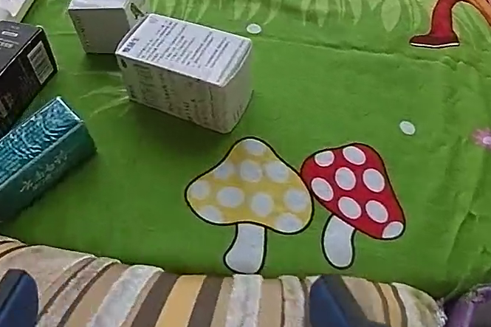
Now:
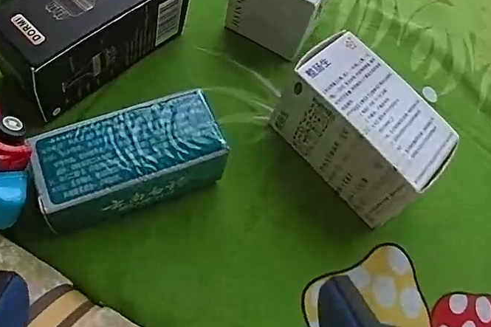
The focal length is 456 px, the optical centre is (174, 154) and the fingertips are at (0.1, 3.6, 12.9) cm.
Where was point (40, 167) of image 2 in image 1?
out of view
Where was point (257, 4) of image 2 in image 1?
[94, 27]
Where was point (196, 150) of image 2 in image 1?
[62, 130]
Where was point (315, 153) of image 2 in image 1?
[160, 101]
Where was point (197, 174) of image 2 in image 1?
[71, 145]
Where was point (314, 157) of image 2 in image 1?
[162, 104]
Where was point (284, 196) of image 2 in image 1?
[153, 139]
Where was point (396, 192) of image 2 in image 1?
[212, 95]
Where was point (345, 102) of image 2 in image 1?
[153, 56]
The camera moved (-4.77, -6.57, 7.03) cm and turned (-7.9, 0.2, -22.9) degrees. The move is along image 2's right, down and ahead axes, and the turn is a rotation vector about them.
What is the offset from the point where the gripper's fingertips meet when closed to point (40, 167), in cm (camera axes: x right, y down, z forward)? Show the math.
Match in image 1: out of view, so can't triangulate
Depth ~ 15.3 cm
Right of the camera ~ -4.7 cm
Down from the camera ~ 0.4 cm
From the fingertips = (right, down, depth) - fingertips = (-4.7, 0.4, 15.3) - (0.1, 3.6, 12.9) = (-4.8, -3.2, 2.4) cm
Between the fingers? no
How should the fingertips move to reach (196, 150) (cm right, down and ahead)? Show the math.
Match in image 1: (62, 130)
Lens distortion: small
Without the rotation = (62, 130) rotated by (7.9, -0.2, 22.9) degrees = (89, 24)
Parallax in y = 24 - 150 = -126 px
Pixels from centre = 24 - 154 = -130 px
Depth = (focal length * move down - pixels from centre * move ahead) / parallax = (456 * (-6.57) - (-130) * 7.03) / (-126) = (-2995.92 - (-913.9)) / (-126) = -2082.02 / (-126) = 16.5 cm
Right of the camera = (x - centre x) * depth / focal length = (196 - 174) * 16.5 / 456 = 0.8 cm
Down from the camera = (y - centre y) * depth / focal length = (150 - 154) * 16.5 / 456 = -0.1 cm
From the fingertips = (right, down, depth) - fingertips = (0.8, -0.1, 16.5) - (0.1, 3.6, 12.9) = (0.7, -3.7, 3.6) cm
Between the fingers? no
